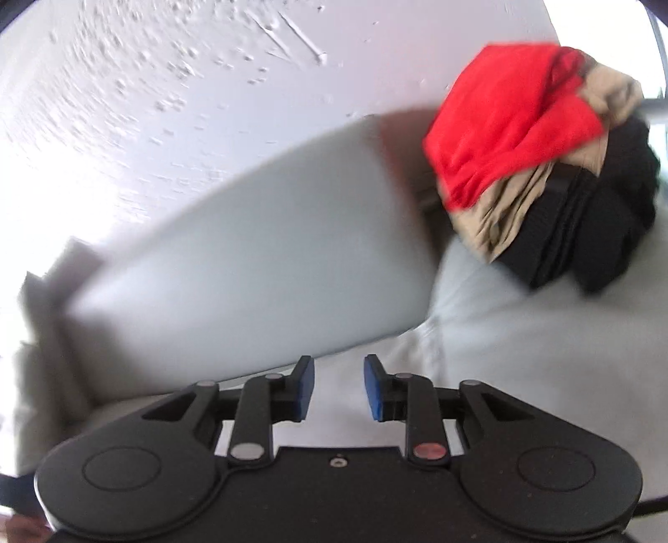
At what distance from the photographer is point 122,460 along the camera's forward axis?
0.141 feet

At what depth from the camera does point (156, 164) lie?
0.463 m

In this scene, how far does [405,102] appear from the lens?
15.46 inches

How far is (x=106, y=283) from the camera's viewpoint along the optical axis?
47.6 cm

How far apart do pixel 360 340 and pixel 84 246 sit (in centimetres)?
70.4

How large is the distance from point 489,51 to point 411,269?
0.981 feet

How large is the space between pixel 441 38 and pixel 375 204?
289mm

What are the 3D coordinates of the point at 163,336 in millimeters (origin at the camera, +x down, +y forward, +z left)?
(88, 462, 300)

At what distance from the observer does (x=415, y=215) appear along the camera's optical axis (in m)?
0.358

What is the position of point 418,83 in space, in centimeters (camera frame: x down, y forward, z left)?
(-29.7, 37.3, -11.8)

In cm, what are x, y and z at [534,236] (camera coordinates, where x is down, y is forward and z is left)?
(-4.0, 21.4, -16.1)

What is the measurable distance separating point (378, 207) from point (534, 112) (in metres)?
0.207

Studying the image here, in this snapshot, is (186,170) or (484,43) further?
(186,170)

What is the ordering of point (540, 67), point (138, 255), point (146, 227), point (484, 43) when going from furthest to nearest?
point (146, 227) → point (138, 255) → point (484, 43) → point (540, 67)

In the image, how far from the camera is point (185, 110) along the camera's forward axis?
1.335 ft

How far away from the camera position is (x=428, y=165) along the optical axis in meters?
0.384

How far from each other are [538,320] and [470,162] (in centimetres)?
15.0

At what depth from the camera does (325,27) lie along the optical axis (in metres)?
0.331

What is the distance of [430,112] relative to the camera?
396mm

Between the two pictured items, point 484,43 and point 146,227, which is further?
point 146,227

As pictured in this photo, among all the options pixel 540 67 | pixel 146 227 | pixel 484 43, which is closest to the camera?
pixel 540 67

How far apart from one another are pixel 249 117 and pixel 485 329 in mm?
438
